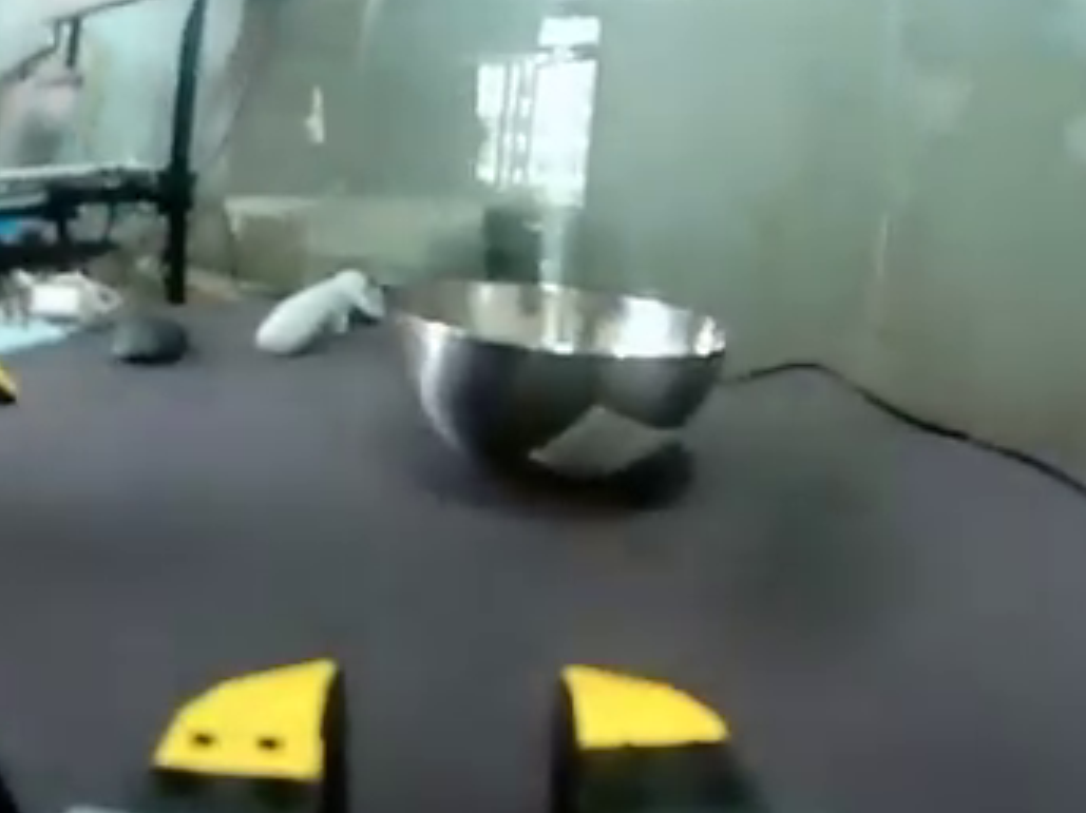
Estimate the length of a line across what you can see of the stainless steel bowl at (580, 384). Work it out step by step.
Physical size ≈ 15.2 cm
Edge pixels: (405, 360), (703, 401)
Size in the image = √((703 - 405)² + (401 - 360)²) = 301 px
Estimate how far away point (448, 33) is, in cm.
87.9
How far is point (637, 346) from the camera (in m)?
0.425
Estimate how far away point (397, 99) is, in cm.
96.1
